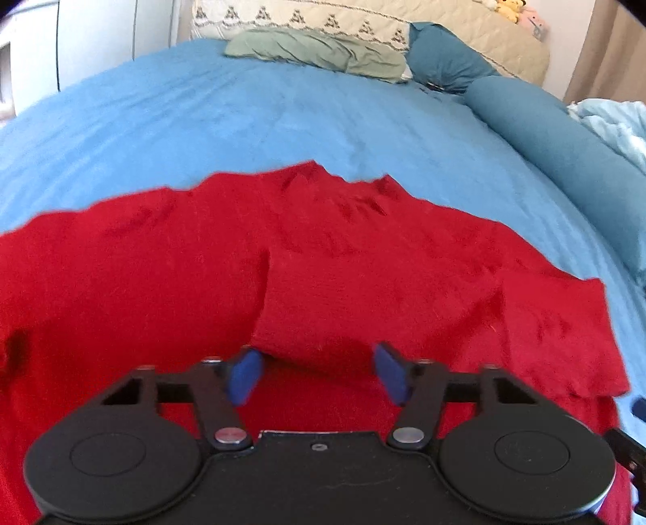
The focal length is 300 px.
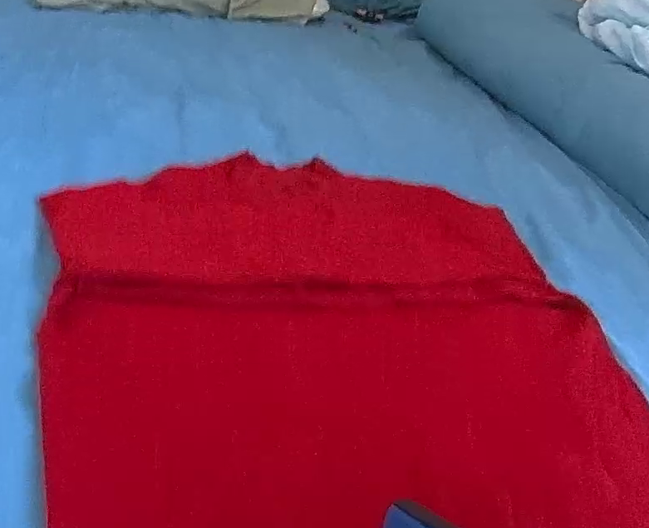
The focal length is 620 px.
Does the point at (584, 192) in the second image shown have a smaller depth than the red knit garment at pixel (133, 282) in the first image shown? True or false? false
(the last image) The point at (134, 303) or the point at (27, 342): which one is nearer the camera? the point at (27, 342)
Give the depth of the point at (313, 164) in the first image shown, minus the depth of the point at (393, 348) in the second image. -15.2 cm
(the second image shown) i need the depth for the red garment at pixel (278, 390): 36.6 cm
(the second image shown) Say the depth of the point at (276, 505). 29.3 cm
